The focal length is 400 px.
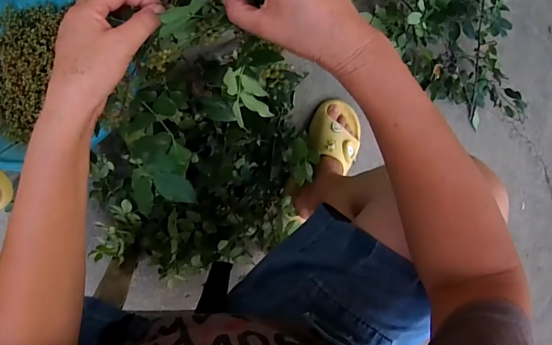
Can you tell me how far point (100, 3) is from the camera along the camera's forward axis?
26.9cm

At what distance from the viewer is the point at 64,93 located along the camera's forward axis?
251mm

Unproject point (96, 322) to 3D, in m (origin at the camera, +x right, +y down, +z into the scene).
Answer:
(-0.209, 0.175, 0.415)

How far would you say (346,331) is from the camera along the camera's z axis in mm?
396

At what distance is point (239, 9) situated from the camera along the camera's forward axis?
0.301 m

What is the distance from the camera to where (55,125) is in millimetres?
251

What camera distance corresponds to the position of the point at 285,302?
0.443 m

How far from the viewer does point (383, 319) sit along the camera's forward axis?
382 mm

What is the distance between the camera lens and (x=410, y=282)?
0.362 meters

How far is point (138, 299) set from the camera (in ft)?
2.667
